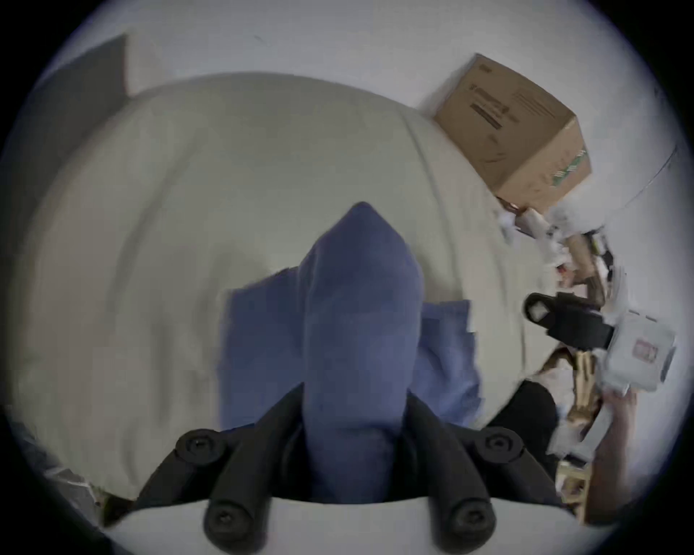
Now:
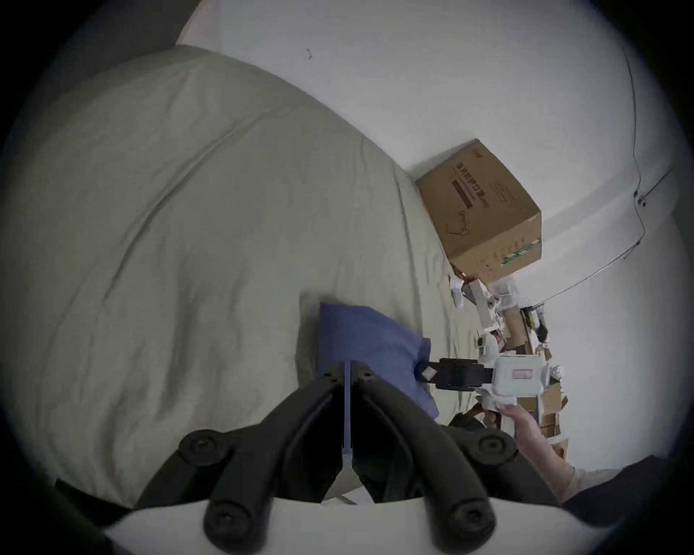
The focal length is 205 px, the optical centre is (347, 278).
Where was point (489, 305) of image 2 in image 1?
[549, 236]
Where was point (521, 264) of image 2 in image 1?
[573, 181]
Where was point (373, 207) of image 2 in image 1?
[376, 157]
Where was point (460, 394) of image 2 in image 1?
[525, 355]
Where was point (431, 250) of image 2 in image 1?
[467, 186]
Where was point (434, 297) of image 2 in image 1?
[480, 242]
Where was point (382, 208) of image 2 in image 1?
[390, 154]
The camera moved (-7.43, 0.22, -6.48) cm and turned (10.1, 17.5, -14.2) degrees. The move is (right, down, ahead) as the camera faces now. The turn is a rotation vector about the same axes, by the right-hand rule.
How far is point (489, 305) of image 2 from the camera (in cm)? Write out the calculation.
In image 1: (549, 236)
Lens distortion: too large to triangulate
Estimated depth ≈ 94.0 cm
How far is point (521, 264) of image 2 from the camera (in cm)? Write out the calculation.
In image 1: (573, 181)
Lens distortion: too large to triangulate
Estimated depth ≈ 92.9 cm
